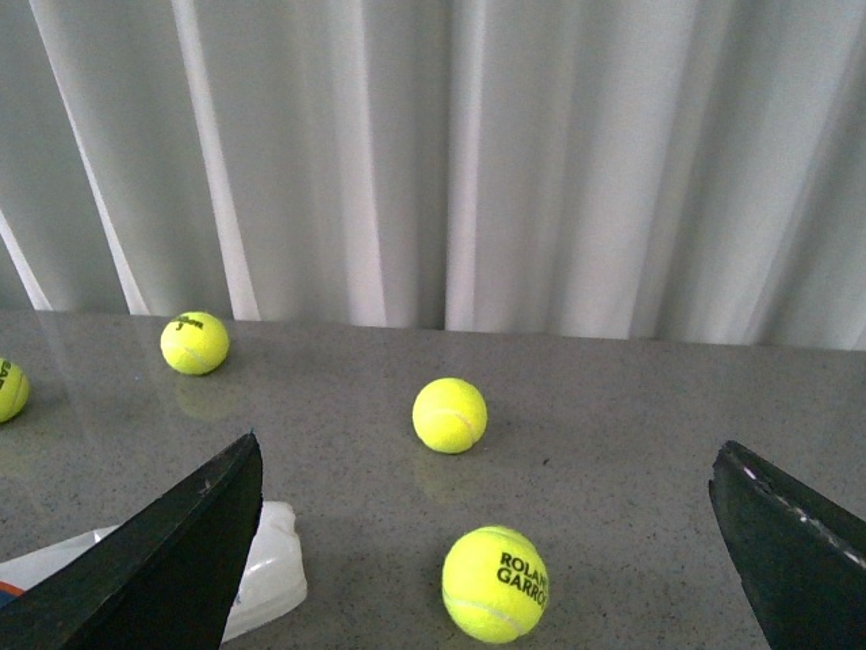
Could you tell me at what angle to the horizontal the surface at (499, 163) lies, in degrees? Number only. 85
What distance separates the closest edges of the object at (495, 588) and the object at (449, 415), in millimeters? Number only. 121
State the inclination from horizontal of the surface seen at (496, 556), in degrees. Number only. 6
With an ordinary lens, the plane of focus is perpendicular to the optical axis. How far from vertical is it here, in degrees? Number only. 29
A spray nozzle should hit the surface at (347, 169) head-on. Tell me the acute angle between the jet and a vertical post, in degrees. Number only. 85
